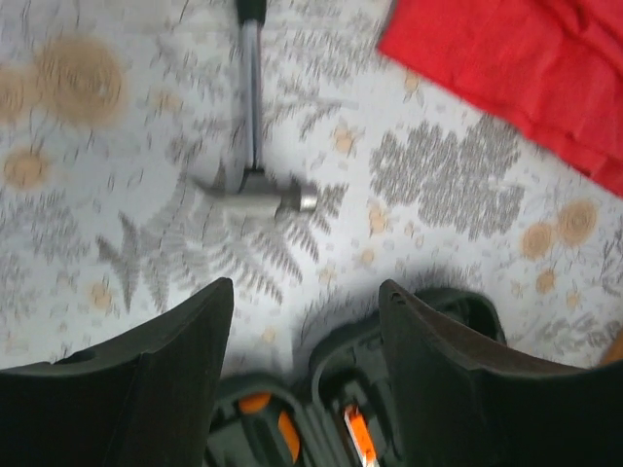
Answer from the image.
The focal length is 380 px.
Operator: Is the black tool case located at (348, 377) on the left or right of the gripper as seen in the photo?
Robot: Right.
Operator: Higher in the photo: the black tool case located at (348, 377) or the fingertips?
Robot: The fingertips.
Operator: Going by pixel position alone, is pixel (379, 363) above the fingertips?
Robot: No.
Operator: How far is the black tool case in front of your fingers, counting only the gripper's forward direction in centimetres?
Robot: 1.3 centimeters.
